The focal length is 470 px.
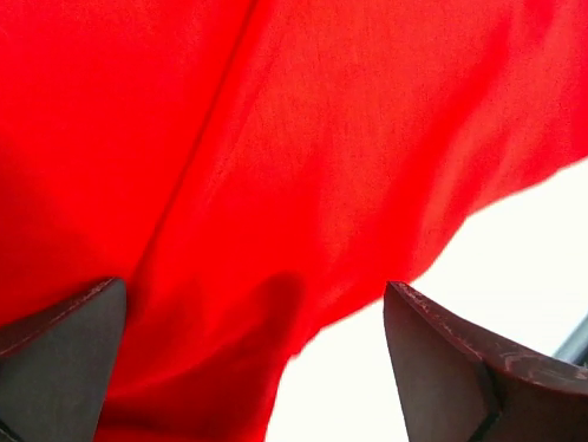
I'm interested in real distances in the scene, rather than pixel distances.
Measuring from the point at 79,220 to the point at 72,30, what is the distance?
0.170 feet

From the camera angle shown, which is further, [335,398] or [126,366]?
[335,398]

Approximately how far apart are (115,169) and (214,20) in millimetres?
54

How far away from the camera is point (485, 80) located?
0.751 feet

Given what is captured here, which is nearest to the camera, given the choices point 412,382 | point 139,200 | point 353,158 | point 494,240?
point 412,382

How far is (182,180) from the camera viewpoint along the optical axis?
0.486ft

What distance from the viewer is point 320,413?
229 mm

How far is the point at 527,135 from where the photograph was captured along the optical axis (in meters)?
0.269

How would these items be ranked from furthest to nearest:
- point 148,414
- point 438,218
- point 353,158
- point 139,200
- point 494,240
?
point 494,240, point 438,218, point 353,158, point 148,414, point 139,200

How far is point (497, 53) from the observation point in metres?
0.229

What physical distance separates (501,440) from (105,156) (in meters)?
0.119

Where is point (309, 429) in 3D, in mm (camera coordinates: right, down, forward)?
(8, 103, 226)

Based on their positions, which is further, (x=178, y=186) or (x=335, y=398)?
(x=335, y=398)

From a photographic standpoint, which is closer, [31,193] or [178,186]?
[31,193]

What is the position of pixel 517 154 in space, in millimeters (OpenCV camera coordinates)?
(125, -37, 267)

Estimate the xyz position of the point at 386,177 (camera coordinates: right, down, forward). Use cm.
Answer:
(4.0, -1.8, 20.4)

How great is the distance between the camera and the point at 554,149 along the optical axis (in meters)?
0.293

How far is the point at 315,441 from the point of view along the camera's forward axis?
232 millimetres

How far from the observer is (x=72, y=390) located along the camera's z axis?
4.22 inches

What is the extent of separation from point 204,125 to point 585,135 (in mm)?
272

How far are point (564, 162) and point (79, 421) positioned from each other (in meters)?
0.317

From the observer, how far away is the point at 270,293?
0.178m

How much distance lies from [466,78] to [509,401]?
0.590 ft
